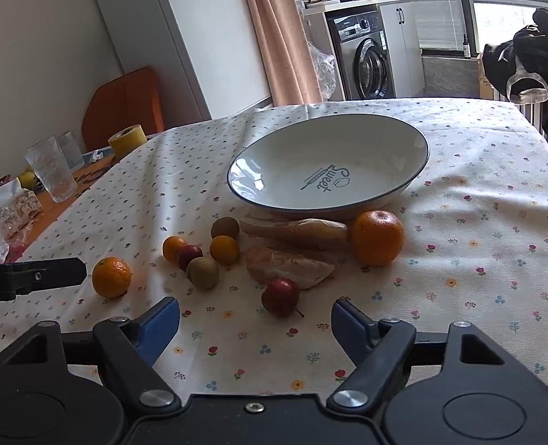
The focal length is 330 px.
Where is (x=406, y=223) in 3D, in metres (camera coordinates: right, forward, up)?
(0.114, 0.269, 0.000)

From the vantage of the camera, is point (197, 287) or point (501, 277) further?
point (197, 287)

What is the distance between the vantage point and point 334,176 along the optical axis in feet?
1.15

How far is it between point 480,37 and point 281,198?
2792 millimetres

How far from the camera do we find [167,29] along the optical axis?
98.8cm

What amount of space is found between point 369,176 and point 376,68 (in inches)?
73.38

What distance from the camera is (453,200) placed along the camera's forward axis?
0.898ft

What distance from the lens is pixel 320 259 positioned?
24.8cm

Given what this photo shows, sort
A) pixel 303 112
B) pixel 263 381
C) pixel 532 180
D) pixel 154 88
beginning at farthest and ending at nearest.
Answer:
pixel 154 88, pixel 303 112, pixel 532 180, pixel 263 381

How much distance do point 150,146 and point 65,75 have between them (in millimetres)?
978

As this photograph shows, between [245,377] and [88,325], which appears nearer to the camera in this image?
[245,377]

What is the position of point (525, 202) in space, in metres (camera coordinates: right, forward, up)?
(0.228, 0.234, 0.018)

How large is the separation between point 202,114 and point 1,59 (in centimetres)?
95.5

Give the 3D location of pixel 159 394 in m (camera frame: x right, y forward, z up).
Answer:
(-0.022, 0.056, -0.034)

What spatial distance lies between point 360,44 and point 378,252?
6.049ft

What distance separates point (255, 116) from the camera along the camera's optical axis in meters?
0.58

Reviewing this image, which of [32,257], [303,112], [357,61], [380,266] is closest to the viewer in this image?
[380,266]

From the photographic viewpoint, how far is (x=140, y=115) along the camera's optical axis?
1164 mm

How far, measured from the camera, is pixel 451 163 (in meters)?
0.32

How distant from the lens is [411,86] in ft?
7.51

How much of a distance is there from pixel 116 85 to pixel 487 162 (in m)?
1.42

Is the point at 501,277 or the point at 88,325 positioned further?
the point at 88,325

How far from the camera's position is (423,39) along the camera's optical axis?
2.33 metres
